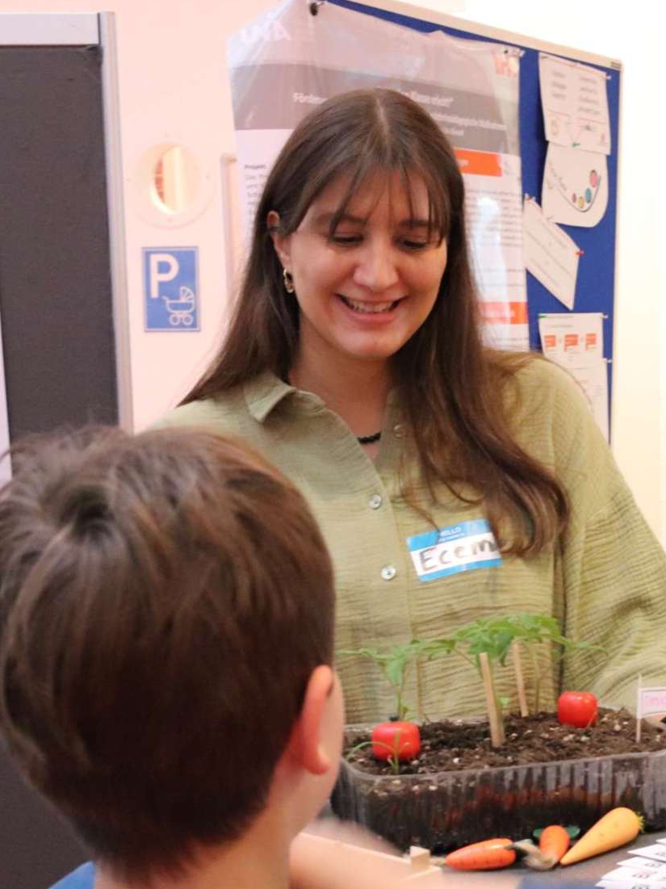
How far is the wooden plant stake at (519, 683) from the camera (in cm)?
159.0
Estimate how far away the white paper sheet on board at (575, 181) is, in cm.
341.0
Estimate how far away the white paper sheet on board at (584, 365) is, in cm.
348.6
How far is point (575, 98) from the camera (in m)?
3.387
